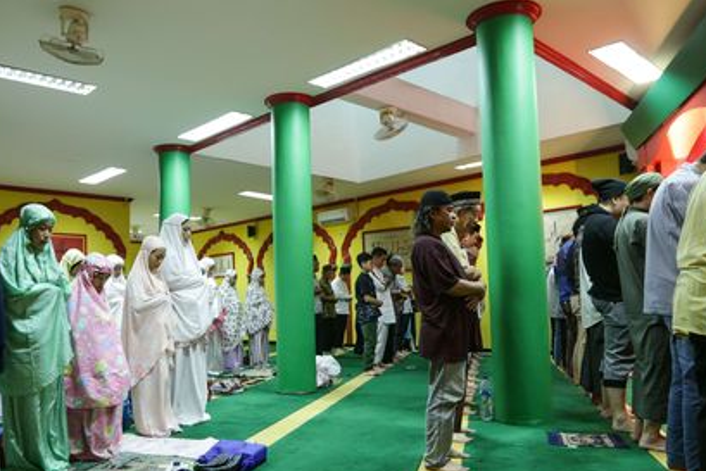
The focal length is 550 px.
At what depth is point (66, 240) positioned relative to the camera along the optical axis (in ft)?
36.4

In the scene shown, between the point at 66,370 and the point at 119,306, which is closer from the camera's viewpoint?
the point at 66,370

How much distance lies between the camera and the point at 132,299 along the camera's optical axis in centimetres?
423

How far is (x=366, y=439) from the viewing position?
13.0 feet

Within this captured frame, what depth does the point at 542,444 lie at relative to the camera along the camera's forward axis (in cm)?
376

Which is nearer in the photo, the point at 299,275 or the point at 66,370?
the point at 66,370

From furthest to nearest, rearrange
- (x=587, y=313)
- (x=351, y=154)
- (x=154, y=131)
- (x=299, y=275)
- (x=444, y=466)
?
(x=351, y=154) → (x=154, y=131) → (x=299, y=275) → (x=587, y=313) → (x=444, y=466)

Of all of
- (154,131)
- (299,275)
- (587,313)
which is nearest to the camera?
(587,313)

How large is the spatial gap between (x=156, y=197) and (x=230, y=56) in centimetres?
793

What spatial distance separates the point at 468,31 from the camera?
5.21 m

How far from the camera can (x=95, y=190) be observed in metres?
11.4

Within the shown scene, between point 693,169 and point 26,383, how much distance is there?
3.78 m

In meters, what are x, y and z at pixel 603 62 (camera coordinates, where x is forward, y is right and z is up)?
(6.06, 2.53, 1.75)

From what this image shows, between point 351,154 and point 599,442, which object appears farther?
point 351,154

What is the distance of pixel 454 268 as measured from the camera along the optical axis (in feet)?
10.2

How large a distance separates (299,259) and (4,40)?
3520 millimetres

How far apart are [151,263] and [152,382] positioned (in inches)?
38.0

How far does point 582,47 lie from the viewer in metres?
5.66

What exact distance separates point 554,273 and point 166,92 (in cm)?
495

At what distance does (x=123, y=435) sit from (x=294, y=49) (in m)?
3.76

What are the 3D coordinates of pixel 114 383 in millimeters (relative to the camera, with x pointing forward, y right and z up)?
(3577, -1629, -1015)

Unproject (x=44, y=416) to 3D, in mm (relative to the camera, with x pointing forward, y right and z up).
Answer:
(3169, -1900, -1114)

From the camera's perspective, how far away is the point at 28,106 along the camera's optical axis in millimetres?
6422
